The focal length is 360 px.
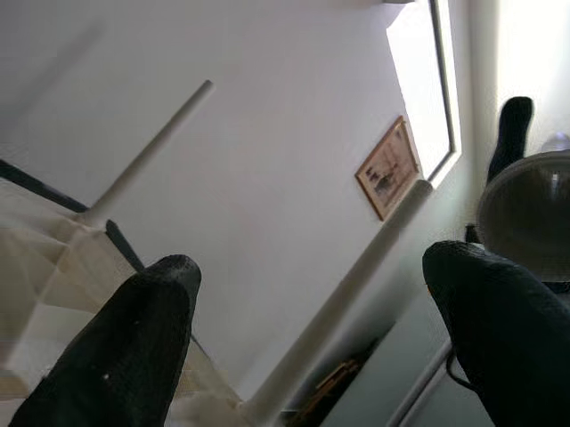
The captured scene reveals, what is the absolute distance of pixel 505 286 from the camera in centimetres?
7.1

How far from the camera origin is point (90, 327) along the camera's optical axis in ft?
0.217

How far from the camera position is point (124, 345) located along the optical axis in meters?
0.063

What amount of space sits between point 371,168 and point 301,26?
0.548 meters

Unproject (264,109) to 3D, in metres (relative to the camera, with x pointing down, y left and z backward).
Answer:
(-0.253, 0.050, -0.867)

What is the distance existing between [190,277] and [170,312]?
1.5 centimetres

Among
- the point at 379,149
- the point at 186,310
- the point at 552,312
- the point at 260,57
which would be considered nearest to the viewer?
the point at 552,312

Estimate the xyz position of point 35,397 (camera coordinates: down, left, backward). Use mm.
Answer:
(30, 41, -60)

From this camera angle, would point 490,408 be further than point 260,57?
No

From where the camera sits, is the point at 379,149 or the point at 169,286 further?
the point at 379,149

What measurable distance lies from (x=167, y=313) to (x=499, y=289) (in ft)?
0.223

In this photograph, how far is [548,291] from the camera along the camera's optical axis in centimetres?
6.6

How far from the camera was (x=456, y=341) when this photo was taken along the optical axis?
77 millimetres

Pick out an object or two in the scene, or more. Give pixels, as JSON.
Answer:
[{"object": "window", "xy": [427, 80]}]

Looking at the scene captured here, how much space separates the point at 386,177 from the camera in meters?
1.319

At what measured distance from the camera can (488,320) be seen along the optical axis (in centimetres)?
7.3

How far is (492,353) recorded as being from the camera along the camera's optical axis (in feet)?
0.231
